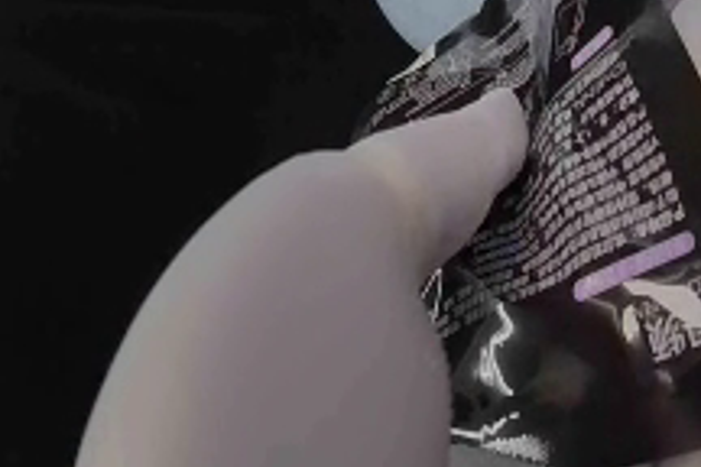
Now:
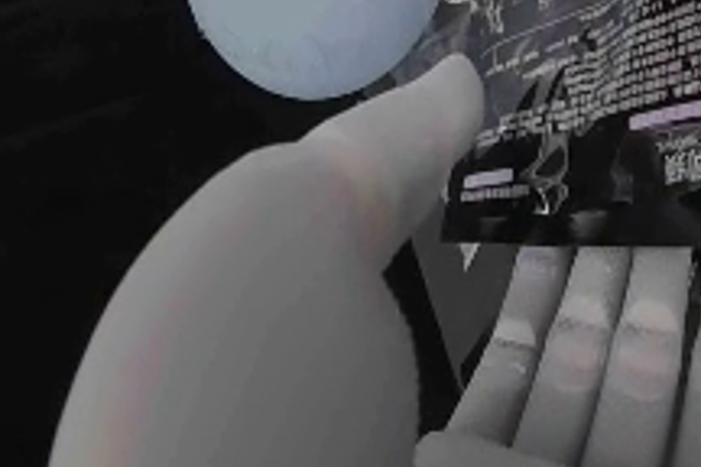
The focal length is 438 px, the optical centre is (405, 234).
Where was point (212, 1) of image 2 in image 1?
out of view
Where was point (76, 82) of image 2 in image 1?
out of view
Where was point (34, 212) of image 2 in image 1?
[135, 87]
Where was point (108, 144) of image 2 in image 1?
[221, 51]
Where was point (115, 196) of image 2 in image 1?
[216, 101]
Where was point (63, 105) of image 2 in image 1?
[187, 0]
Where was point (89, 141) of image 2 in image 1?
[204, 41]
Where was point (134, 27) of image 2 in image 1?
out of view
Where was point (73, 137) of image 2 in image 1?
[189, 33]
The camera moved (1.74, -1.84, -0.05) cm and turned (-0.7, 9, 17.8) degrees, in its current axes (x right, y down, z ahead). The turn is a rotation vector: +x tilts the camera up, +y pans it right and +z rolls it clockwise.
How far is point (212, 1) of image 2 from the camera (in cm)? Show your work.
In image 1: out of view, so can't triangulate
Estimated depth ≈ 22.4 cm
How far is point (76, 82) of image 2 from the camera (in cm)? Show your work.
In image 1: out of view, so can't triangulate
Estimated depth ≈ 82.4 cm
